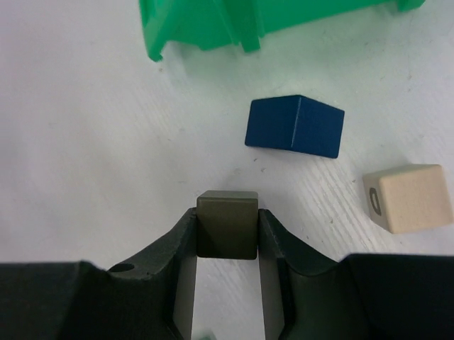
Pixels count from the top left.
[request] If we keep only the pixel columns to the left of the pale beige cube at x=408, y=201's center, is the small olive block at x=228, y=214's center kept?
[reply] yes
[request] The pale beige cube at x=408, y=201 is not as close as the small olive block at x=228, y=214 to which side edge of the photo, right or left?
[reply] left
